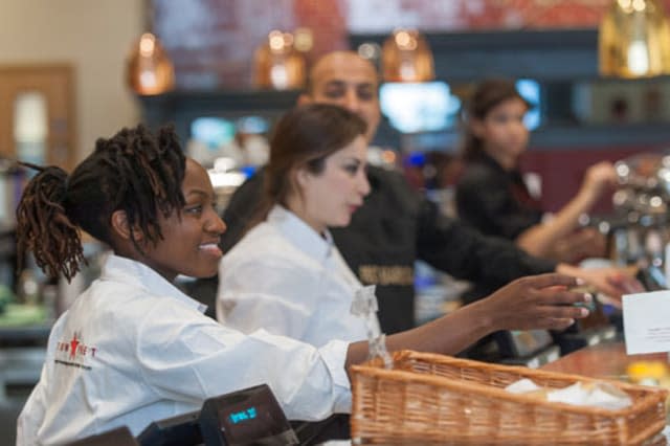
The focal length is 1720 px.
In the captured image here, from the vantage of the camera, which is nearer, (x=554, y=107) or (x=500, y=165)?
(x=500, y=165)

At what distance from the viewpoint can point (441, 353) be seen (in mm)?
2477

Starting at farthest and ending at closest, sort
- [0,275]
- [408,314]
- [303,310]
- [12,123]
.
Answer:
[12,123] > [0,275] > [408,314] > [303,310]

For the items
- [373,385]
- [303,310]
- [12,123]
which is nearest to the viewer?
[373,385]

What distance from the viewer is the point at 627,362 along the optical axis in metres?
3.01

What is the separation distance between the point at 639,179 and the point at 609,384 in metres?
3.08

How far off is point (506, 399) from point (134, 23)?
41.9 feet

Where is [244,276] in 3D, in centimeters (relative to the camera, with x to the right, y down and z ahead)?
(-19, 11, 364)

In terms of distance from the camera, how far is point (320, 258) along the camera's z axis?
3.82 m

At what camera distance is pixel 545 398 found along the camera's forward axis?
79.4 inches

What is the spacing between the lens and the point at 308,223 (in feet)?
12.9

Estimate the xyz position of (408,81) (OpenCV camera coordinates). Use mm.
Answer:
(342, -656, 7947)

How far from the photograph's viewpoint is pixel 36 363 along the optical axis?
7.13m

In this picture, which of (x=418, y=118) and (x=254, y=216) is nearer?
(x=254, y=216)

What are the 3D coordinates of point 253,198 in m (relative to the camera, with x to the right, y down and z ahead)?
(-0.20, -0.06, 4.19)

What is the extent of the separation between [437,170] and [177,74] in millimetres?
5432

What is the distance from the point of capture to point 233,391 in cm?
241

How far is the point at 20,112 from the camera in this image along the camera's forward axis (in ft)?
48.1

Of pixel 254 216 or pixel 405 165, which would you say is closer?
pixel 254 216

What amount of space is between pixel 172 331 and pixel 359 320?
1.35 meters

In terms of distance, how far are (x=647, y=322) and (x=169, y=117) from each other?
10511 millimetres

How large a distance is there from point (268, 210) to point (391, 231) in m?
0.58

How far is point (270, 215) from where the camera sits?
3.92 meters
